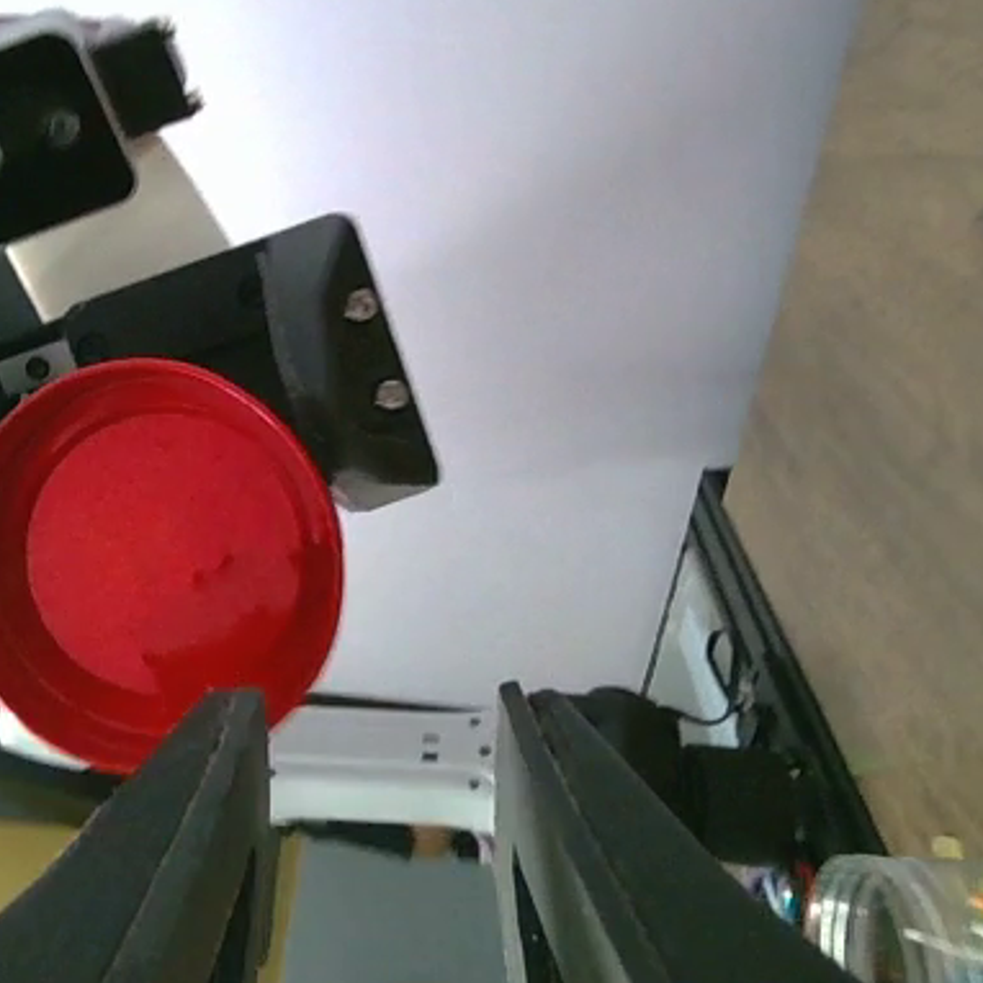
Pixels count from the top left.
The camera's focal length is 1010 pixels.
If each half of the frame held a separate inventory, which half's inventory, right or left, would contain the jar at [930, 930]? -> right
For a person facing the camera, which one is on their right, the jar at [930, 930] or the red lid at [147, 562]? -> the red lid
Sorting the jar at [930, 930] and the red lid at [147, 562] by pixel row counted from the top, largest first, which ends up first in the list: the jar at [930, 930] or the red lid at [147, 562]? -> the jar
Were the two exactly the same model, which would appear tinier in this gripper's view, the red lid at [147, 562] or the jar at [930, 930]? -> the jar
In pixel coordinates where y counts downward from the top row, which of the red lid at [147, 562] or the jar at [930, 930] has the smaller y value? -> the red lid
Should a rope on the red lid at [147, 562] be pulled leftwards to centre it in the frame? -> no
